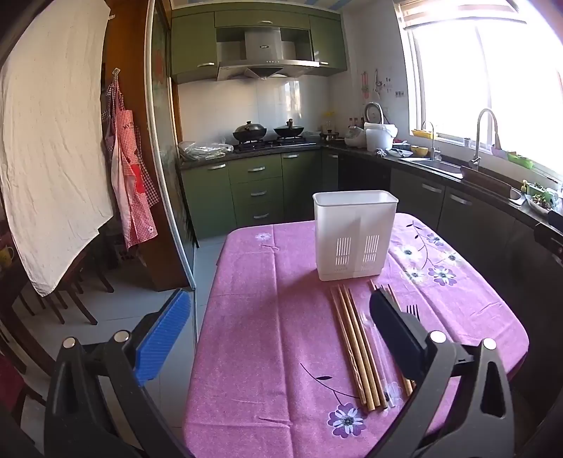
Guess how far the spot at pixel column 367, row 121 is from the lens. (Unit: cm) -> 164.9 centimetres.
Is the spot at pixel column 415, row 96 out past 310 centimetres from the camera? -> no
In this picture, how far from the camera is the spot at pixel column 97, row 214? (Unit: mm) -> Its depth is about 774 millimetres.
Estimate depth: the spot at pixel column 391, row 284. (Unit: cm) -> Roughly 36.9 centimetres from the viewpoint.
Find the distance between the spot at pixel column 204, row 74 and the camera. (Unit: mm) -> 1565 millimetres from the camera.
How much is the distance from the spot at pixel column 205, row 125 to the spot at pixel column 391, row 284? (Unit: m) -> About 2.197 metres, straight-line.
